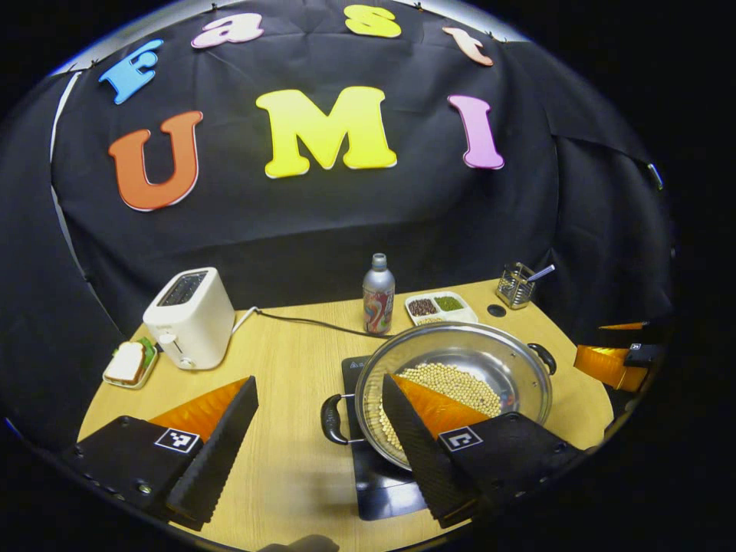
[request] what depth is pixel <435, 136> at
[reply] 55.5cm.
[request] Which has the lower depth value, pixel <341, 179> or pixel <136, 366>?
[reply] Pixel <136, 366>.
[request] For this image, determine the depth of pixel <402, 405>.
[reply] 11.1cm.
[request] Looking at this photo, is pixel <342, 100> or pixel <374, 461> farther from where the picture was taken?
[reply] Pixel <342, 100>.
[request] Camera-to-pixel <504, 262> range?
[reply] 79.6cm.
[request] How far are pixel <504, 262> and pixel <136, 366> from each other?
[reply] 112.3cm.
